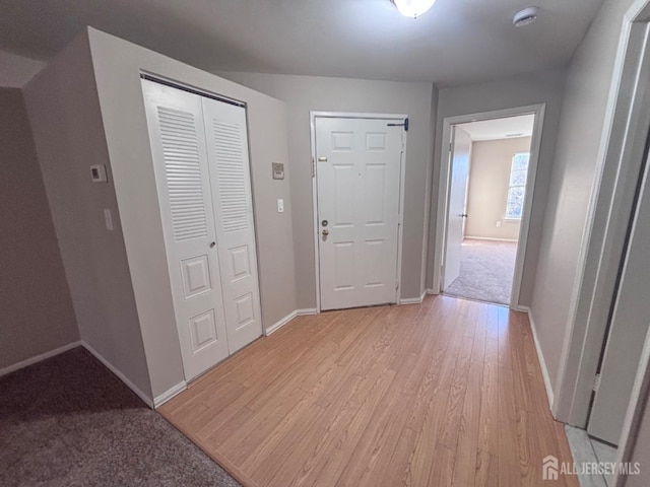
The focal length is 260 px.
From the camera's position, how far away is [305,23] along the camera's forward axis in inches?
64.8

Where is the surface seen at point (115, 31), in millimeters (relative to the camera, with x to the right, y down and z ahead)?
(-1398, -1412, 1731)

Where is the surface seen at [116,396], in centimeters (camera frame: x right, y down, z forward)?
(-141, 104, 176)

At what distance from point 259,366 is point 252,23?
2.40 meters

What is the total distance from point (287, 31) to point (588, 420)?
9.66 feet

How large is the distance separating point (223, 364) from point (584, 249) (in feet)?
8.02

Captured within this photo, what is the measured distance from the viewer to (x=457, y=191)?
3326mm

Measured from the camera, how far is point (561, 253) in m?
1.80

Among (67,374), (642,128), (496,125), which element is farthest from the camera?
(496,125)

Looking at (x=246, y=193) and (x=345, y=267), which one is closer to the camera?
(x=246, y=193)

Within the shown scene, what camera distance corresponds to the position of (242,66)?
2207 mm

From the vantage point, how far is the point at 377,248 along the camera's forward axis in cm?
287

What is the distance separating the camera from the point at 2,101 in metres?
1.87

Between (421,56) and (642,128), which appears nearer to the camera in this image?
(642,128)

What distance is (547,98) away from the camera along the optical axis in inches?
94.7

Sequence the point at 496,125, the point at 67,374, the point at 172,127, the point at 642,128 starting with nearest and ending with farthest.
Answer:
the point at 642,128 < the point at 172,127 < the point at 67,374 < the point at 496,125

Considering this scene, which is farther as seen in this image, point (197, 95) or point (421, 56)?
point (421, 56)

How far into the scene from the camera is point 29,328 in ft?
6.89

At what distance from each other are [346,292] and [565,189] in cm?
205

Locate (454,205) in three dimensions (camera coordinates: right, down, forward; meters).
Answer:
(1.64, -0.48, 3.28)

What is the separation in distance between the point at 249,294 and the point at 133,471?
4.03 feet

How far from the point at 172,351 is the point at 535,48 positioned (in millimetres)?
3422

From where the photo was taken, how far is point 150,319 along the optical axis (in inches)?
62.8
